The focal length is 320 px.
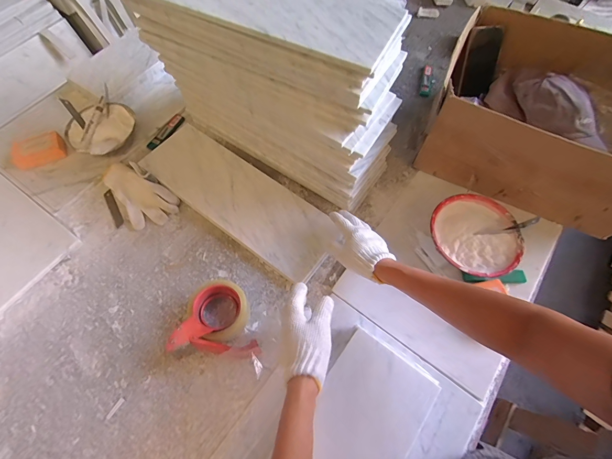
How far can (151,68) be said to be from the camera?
0.813 metres

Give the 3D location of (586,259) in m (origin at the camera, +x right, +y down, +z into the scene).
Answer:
(1.101, 0.116, 1.257)

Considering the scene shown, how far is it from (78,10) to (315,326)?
1.929 metres

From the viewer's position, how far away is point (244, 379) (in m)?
0.539

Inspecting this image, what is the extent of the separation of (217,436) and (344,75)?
0.582 metres

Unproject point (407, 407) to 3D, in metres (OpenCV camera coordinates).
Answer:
(0.154, 0.270, 0.485)

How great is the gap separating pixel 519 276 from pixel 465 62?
0.453 m

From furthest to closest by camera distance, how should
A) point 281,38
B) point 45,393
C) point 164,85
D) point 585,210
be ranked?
point 164,85, point 585,210, point 45,393, point 281,38

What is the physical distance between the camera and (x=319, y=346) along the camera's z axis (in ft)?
1.325

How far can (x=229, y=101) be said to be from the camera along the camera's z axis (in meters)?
0.623

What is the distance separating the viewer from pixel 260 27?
18.46 inches

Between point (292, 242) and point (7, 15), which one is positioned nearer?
point (292, 242)

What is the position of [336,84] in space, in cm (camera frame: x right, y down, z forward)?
(4.5, -21.1, 46.7)

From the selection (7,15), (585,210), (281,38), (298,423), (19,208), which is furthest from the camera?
(7,15)

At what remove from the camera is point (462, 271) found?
1.870ft

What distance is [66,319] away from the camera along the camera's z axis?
1.921ft

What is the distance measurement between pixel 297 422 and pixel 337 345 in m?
0.224

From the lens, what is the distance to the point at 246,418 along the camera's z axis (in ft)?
1.685

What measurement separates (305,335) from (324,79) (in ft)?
1.198

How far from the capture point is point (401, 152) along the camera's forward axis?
29.36 inches

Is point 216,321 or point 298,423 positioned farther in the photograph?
point 216,321

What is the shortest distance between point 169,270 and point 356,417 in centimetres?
42.4
